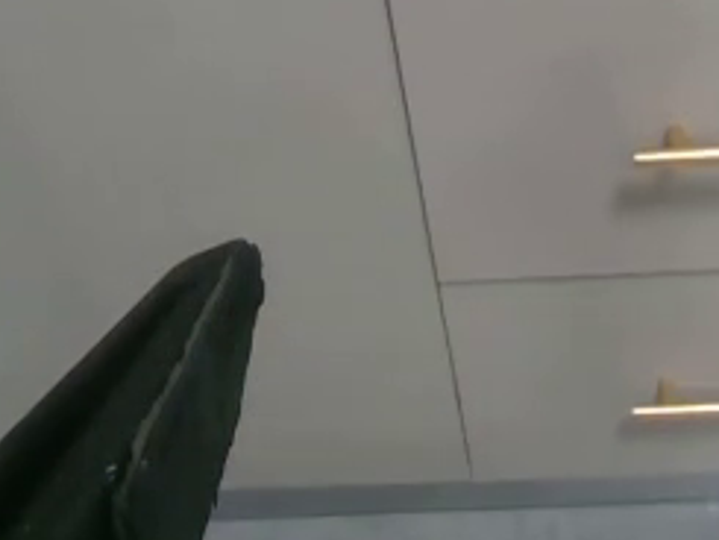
Q: Would you say the spot at pixel (286, 300) is behind the spot at pixel (679, 136), depth-wise, from the camera's view?
A) No B) Yes
A: B)
Q: Distance of the spot at pixel (274, 327) from the lens?
A) 1118 millimetres B) 681 millimetres
A: B)
Q: How far is the spot at pixel (667, 336) to the spot at pixel (679, 136)?
A) 39 millimetres B) 162 millimetres C) 79 millimetres
A: B)
Q: Estimate depth: the spot at pixel (162, 171).
A) 602 millimetres B) 336 millimetres
A: A)
Q: What's the camera's distance to the spot at pixel (151, 121)?
A) 579 millimetres B) 372 millimetres
A: A)
Q: Measure the spot at pixel (151, 121) to the spot at pixel (274, 327), straight line.
A) 297 millimetres B) 171 millimetres
A: B)
Q: What's the depth to the spot at pixel (336, 107)?
A) 553 millimetres B) 1071 millimetres C) 2076 millimetres
A: A)
Q: How far does the camera sit from the spot at pixel (667, 336)?
A) 629 millimetres B) 173 millimetres C) 1200 millimetres D) 330 millimetres
A: A)
